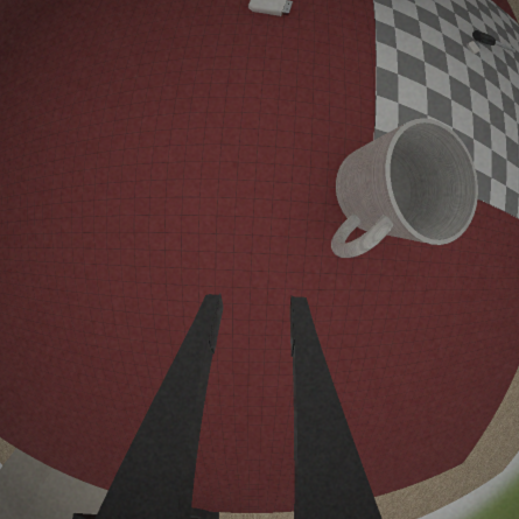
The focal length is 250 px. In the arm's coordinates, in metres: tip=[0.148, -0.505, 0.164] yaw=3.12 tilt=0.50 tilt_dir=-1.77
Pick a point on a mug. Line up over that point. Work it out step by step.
Mug: at (418, 187)
Spot straight below the gripper: (254, 264)
Offset right in the image ≈ 0.148 m
Offset up in the image ≈ 0.077 m
Image right, in the arm's axes = (cos(yaw), sin(yaw)) = (cos(3.12), sin(3.12)) = (-1.000, 0.022)
Image up, in the arm's axes = (-sin(yaw), cos(yaw)) = (-0.022, -1.000)
Move = offset right × image right + offset up × image up = 0.148 × (-1.000, 0.022) + 0.077 × (-0.022, -1.000) = (-0.150, -0.074) m
Goal = tip + move = (0.148, -0.505) + (-0.150, -0.074) = (-0.002, -0.579) m
Distance to move = √((-0.150)² + (-0.074)²) = 0.167 m
Lined up already (within 0.02 m)? 0.167 ≥ 0.02, so no
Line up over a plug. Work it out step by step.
Plug: at (269, 5)
Spot straight below the gripper: (254, 264)
Offset right in the image ≈ 0.007 m
Offset up in the image ≈ 0.270 m
Image right, in the arm's axes = (cos(yaw), sin(yaw)) = (cos(3.12), sin(3.12)) = (-1.000, 0.022)
Image up, in the arm's axes = (-sin(yaw), cos(yaw)) = (-0.022, -1.000)
Move = offset right × image right + offset up × image up = 0.007 × (-1.000, 0.022) + 0.270 × (-0.022, -1.000) = (-0.013, -0.270) m
Goal = tip + move = (0.148, -0.505) + (-0.013, -0.270) = (0.135, -0.775) m
Distance to move = √((-0.013)² + (-0.270)²) = 0.270 m
Lined up already (within 0.02 m)? 0.270 ≥ 0.02, so no
